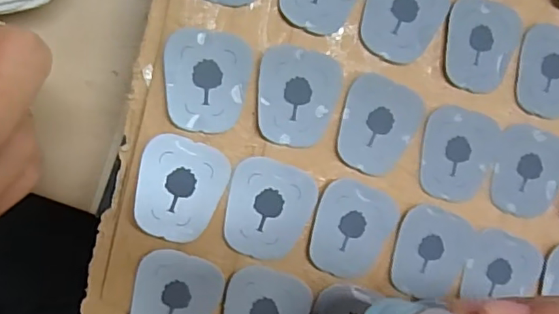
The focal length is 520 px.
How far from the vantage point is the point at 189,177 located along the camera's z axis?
201 millimetres

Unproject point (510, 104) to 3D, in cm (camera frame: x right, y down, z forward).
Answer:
(9.8, -2.3, 23.9)

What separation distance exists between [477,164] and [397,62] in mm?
57

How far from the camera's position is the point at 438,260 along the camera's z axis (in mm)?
238

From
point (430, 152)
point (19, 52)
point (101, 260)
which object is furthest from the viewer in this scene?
point (430, 152)

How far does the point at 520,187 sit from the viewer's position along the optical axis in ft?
0.81

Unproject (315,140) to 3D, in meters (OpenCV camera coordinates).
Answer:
(0.014, -0.007, 0.215)

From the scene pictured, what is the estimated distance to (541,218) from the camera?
0.25m

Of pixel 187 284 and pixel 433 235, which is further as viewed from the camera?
pixel 433 235

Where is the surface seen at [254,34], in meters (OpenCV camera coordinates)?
(-0.010, -0.048, 0.203)

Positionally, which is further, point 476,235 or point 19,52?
point 476,235

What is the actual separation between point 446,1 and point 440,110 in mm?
45

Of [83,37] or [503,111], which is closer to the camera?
[83,37]

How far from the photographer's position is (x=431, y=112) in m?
0.23

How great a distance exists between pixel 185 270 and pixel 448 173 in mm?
117

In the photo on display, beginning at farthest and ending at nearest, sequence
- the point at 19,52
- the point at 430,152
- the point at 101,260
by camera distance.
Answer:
1. the point at 430,152
2. the point at 101,260
3. the point at 19,52

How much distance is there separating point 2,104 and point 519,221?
21.6 centimetres

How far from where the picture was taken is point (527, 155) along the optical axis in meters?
0.24

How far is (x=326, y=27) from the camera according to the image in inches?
8.25

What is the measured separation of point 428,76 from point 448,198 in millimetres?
53

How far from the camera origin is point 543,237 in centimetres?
25.2

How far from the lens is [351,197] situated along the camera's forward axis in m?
0.22

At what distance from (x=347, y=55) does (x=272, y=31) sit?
0.107 ft
